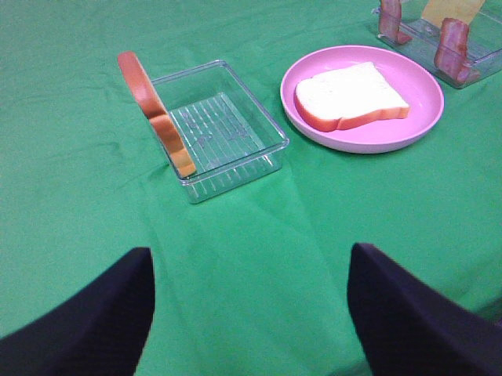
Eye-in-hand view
(1) The bread at 346,98 sits on which side of the fingers, left or right?
Solution: Right
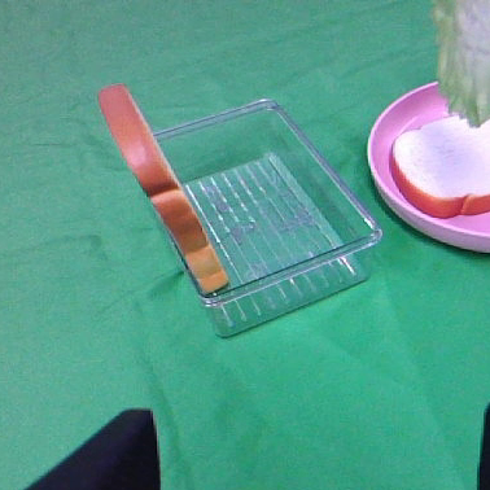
(2) The lettuce sits on which side of the fingers, left or right?
Solution: Right
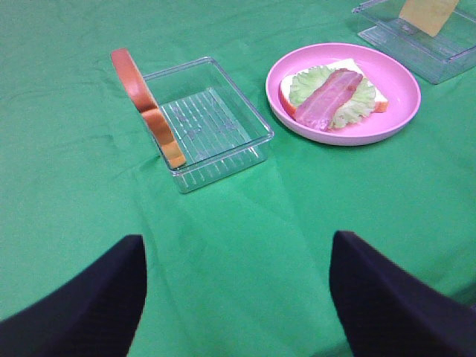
(3) The lettuce at 361,105 sits on which side of the fingers, left or right?
Solution: Right
